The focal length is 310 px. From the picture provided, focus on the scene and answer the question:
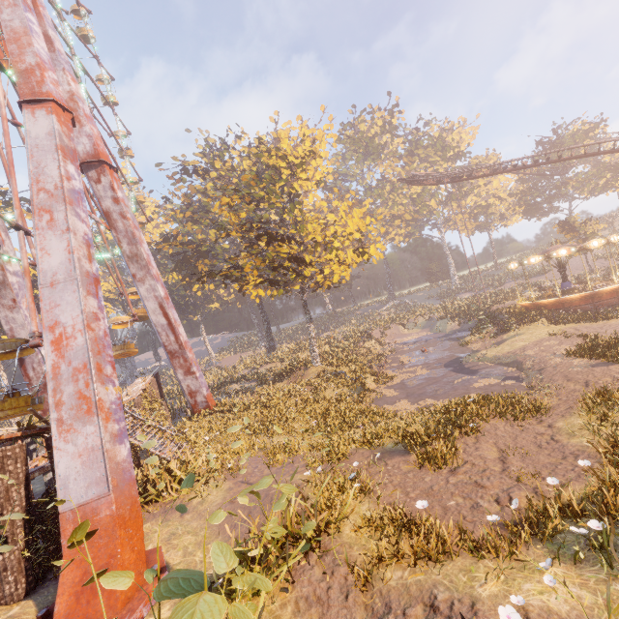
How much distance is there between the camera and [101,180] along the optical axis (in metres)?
16.2

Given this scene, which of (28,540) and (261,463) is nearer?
(28,540)

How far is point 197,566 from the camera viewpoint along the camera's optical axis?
24.0 ft

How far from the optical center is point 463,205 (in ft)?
222

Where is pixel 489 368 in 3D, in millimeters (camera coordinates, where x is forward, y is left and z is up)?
(17328, -10099, -3330)

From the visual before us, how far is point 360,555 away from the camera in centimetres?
595

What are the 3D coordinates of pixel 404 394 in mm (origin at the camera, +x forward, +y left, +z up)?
(16859, -5190, -4610)

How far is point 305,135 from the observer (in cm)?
2145

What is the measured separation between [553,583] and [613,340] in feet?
48.3

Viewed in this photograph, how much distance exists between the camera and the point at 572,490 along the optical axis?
5566 mm

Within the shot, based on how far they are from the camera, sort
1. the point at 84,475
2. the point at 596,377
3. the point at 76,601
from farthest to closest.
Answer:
the point at 596,377 → the point at 84,475 → the point at 76,601

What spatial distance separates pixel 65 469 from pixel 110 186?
14.6 metres

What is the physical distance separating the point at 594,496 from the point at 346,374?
15824 millimetres

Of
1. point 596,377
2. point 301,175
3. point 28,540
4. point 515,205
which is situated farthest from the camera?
point 515,205

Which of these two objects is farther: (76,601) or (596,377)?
(596,377)

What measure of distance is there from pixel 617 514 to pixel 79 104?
947 inches

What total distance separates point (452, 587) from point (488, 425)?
6.24m

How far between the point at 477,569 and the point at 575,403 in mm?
7805

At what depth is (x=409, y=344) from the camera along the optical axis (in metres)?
32.8

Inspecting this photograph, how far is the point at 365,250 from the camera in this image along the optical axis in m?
22.9

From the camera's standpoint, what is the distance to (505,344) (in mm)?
20609

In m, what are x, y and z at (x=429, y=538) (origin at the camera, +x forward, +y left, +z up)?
(5.39, -2.10, -3.99)

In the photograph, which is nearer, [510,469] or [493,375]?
[510,469]
